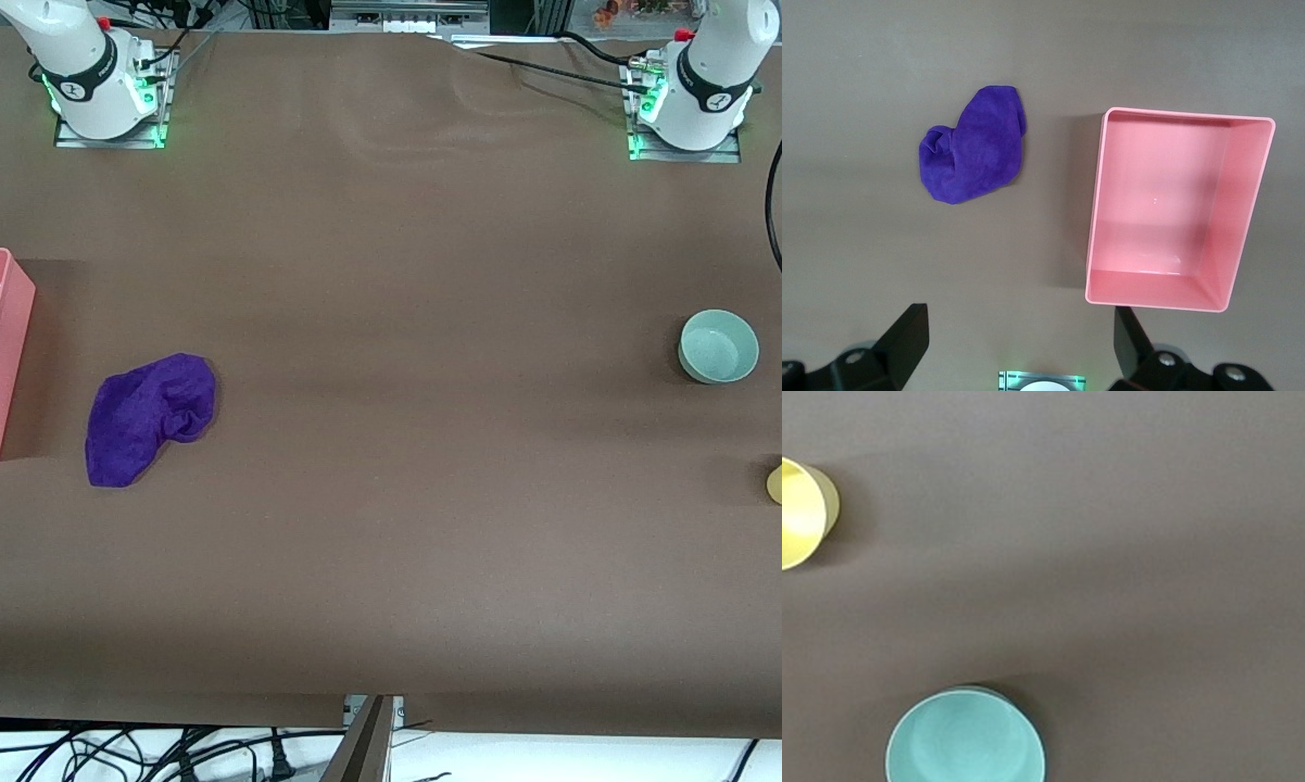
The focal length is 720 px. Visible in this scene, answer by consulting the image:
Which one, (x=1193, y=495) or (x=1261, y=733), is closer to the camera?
(x=1193, y=495)

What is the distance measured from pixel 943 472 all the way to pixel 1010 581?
3.83 inches

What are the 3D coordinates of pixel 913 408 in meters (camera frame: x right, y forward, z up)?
(-0.096, 0.522, 0.132)

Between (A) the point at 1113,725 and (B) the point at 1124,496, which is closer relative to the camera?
(B) the point at 1124,496

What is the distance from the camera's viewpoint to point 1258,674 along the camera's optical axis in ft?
1.893

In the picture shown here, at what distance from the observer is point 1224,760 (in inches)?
23.25

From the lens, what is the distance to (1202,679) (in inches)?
22.66

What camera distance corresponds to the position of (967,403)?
1.715ft

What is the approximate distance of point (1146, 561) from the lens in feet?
1.817

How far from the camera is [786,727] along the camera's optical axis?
568 mm

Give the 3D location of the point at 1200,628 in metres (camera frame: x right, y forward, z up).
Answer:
(0.120, 0.567, -0.032)

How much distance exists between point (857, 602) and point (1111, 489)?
0.702ft

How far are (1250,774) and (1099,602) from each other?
18.8cm

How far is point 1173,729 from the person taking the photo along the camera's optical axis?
22.96 inches

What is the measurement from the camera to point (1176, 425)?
0.534m

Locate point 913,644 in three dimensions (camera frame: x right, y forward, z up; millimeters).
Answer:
(-102, 559, -46)

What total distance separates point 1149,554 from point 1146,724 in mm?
137

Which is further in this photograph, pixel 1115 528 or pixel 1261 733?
pixel 1261 733

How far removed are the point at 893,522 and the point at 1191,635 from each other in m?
0.245

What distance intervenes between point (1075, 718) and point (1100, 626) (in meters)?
0.078

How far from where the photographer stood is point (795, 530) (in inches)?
21.02
